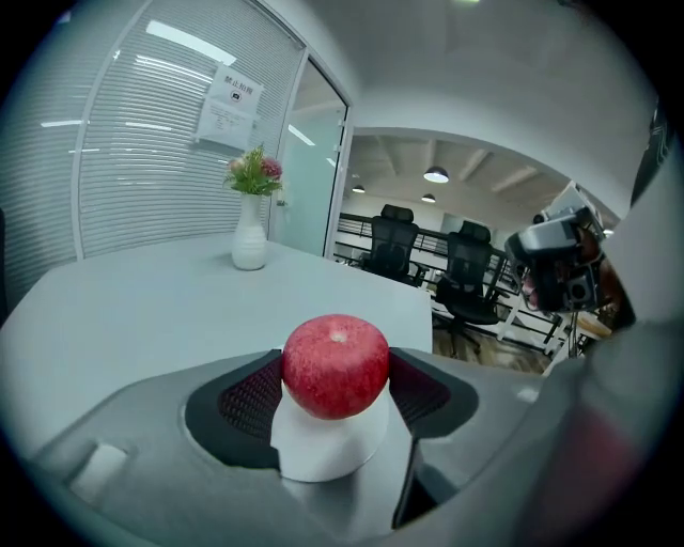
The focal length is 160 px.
**Question:** How far is the surface at (308, 174) from me, looking through this camera, in centimeters? Leave out the unit.
**Answer:** 157

**Question:** How far is the surface at (368, 358) from me, looking through this camera, in centimeters? Leave out the unit.
**Answer:** 8

**Question:** How far is the surface at (258, 278) from me, looking through this camera, in centimeters? Leave out the unit.
**Answer:** 38

**Question:** How far is the surface at (471, 247) from me, looking through this camera, in centimeters? Leave out the unit.
**Answer:** 132

